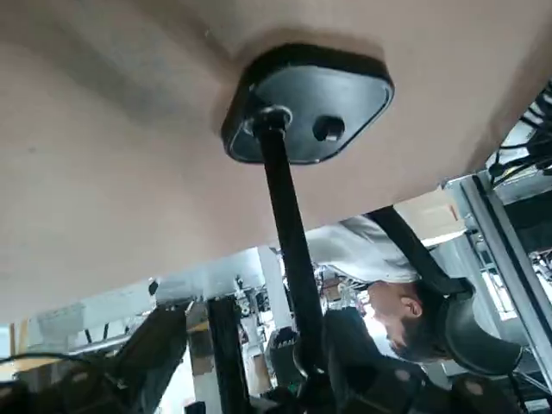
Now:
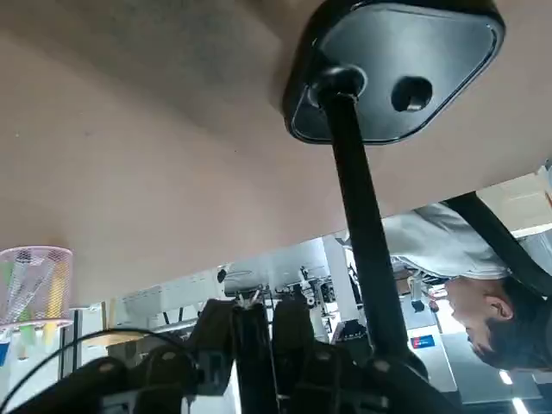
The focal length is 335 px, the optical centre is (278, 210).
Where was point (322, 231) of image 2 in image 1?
[255, 241]
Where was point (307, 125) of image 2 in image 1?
[243, 149]
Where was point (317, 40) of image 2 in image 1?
[254, 86]
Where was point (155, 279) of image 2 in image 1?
[85, 292]
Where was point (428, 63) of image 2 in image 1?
[340, 107]
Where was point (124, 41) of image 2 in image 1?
[83, 75]
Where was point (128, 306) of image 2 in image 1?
[44, 326]
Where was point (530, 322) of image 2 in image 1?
[434, 317]
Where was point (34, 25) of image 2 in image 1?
out of view
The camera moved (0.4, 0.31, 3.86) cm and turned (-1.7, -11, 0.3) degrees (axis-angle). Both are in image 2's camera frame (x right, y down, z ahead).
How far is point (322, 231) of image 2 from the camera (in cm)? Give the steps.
Match in image 1: (255, 241)
Lens distortion: small
Without the rotation = (255, 241) rotated by (1.7, 11, -0.3) degrees = (320, 231)
Parallax in x = 320 - 322 = -2 px, too small to triangulate
Estimated depth ≈ 60.6 cm
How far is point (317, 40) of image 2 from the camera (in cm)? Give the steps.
Match in image 1: (254, 86)
Lens distortion: small
Without the rotation = (254, 86) rotated by (1.7, 11, -0.3) degrees = (318, 74)
Parallax in y = 74 - 40 = 34 px
Pixels from centre = 74 - 210 = -136 px
Depth = (focal length · move down - pixels from centre · move ahead) / parallax = (335 · 0.31 - (-136) · 3.86) / 34 = (103.85 - (-524.96)) / 34 = 628.81 / 34 = 18.5 cm
